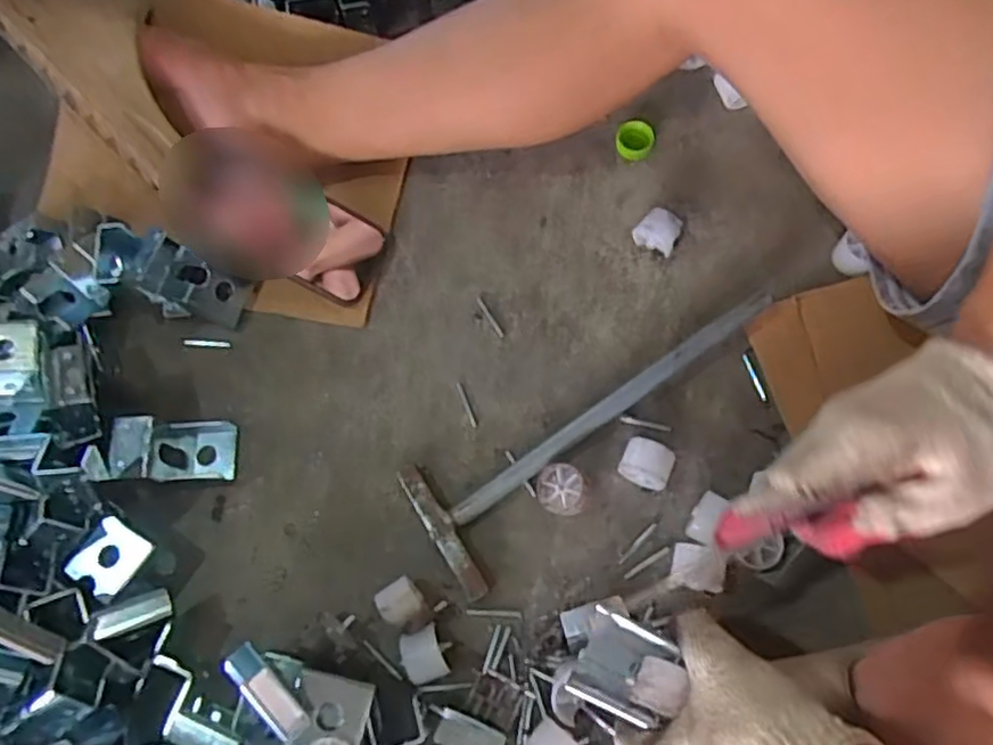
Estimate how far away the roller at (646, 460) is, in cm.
51.8
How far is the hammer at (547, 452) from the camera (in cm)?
53.2
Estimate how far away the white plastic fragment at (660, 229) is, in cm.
57.6
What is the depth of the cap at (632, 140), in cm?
61.2
